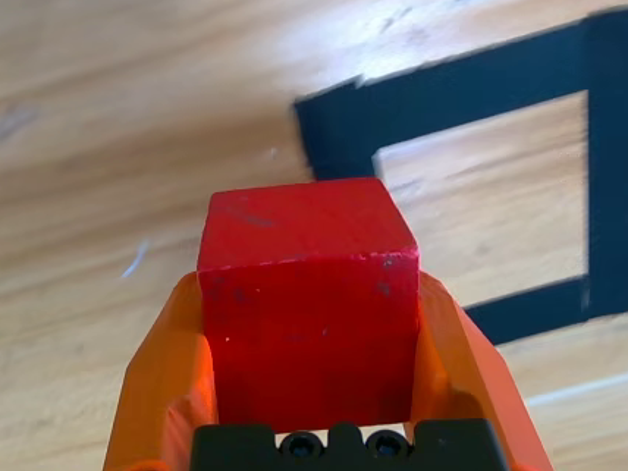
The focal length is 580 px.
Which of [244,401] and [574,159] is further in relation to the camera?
[574,159]

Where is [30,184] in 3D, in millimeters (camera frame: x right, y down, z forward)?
(-82, -15, 161)

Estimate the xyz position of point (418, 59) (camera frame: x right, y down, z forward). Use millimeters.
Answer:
(28, -48, 162)

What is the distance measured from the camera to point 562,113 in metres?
0.175

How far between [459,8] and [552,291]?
99 mm

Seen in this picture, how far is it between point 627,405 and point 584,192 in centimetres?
9.6

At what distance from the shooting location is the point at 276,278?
10.5cm

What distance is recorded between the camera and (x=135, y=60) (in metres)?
0.152

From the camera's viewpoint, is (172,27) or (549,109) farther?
(549,109)

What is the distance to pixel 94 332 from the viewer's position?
0.183 meters

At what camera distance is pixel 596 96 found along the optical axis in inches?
6.85

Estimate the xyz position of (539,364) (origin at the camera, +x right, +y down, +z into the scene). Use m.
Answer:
(0.081, 0.047, 0.214)

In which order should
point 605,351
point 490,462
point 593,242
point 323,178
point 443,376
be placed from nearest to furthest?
point 490,462 < point 443,376 < point 323,178 < point 593,242 < point 605,351

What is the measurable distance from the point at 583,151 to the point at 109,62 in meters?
0.140

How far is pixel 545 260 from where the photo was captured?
0.195 meters

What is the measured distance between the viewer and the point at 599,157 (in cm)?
18.2

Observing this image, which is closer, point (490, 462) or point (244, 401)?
point (490, 462)

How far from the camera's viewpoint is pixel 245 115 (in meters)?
0.162

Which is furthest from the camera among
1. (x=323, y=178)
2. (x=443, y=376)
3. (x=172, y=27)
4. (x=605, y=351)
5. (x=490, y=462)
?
(x=605, y=351)

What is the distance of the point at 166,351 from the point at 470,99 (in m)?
0.113

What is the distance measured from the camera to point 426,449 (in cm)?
7.7

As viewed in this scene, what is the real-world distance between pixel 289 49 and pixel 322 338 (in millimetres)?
84

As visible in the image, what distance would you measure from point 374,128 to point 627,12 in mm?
74
